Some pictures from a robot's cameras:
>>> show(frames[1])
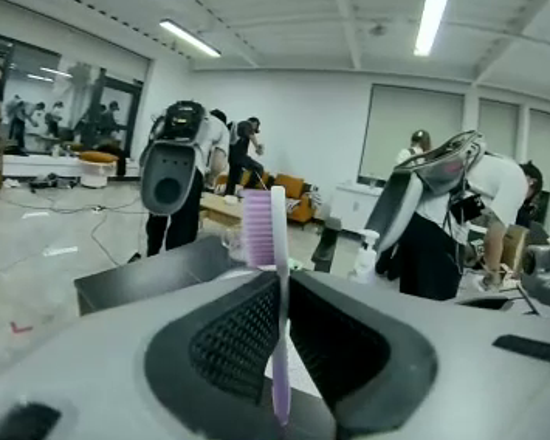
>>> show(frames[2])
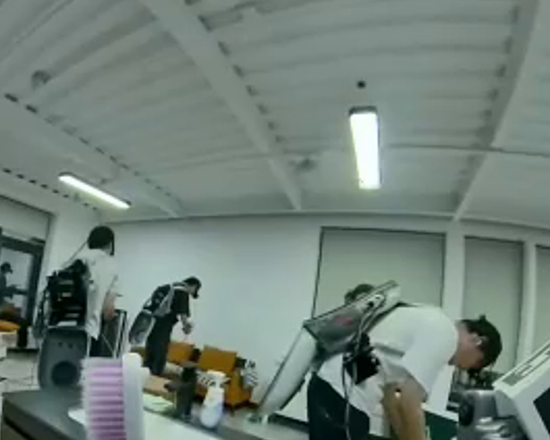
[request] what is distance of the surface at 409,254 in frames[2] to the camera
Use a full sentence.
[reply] The surface at 409,254 in frames[2] has a depth from the camera of 4.24 m.
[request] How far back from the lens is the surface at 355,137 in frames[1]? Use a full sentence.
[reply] The surface at 355,137 in frames[1] sits 3.58 m from the camera.
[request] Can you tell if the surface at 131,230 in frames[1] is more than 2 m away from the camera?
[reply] yes
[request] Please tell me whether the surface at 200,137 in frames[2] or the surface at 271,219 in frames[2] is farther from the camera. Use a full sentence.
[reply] Checking the surface at 200,137 in frames[2] against the surface at 271,219 in frames[2], the farther from the camera turns out to be the surface at 271,219 in frames[2].
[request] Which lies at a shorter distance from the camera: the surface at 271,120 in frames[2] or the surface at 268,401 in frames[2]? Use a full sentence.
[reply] Of the two, the surface at 271,120 in frames[2] and the surface at 268,401 in frames[2], the one nearest the camera is the surface at 268,401 in frames[2].
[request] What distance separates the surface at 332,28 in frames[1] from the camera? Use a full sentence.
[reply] Looking through the camera, the surface at 332,28 in frames[1] is about 2.32 m away.
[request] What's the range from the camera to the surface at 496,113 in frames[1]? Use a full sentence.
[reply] From the lens, the surface at 496,113 in frames[1] is about 2.60 m away.
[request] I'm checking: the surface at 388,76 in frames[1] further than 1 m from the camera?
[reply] yes
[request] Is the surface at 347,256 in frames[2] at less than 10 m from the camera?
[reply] yes
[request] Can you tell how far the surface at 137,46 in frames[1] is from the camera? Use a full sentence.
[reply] In camera coordinates, the surface at 137,46 in frames[1] has a depth of 3.17 m.
